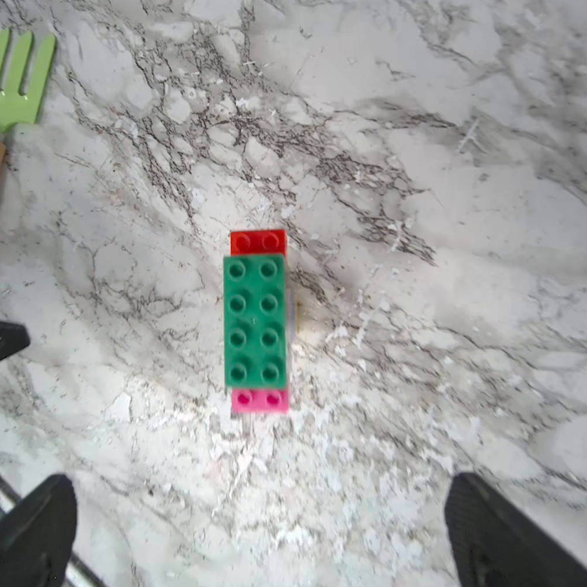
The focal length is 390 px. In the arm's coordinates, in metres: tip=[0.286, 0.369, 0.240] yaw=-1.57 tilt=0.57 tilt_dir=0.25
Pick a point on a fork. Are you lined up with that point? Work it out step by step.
Fork: at (10, 87)
Spot straight below the gripper: (286, 399)
Offset right in the image ≈ -0.281 m
Offset up in the image ≈ 0.249 m
Image right, in the arm's axes = (cos(yaw), sin(yaw)) = (cos(-1.57), sin(-1.57)) = (0.001, -1.000)
Image up, in the arm's axes = (-sin(yaw), cos(yaw)) = (1.000, 0.001)
Move = offset right × image right + offset up × image up = -0.281 × (0.001, -1.000) + 0.249 × (1.000, 0.001) = (0.249, 0.281) m
Goal = tip + move = (0.286, 0.369) + (0.249, 0.281) = (0.535, 0.650) m
Distance to move = √(0.249² + 0.281²) = 0.375 m
Lined up (within 0.02 m)? 0.375 ≥ 0.02, so no
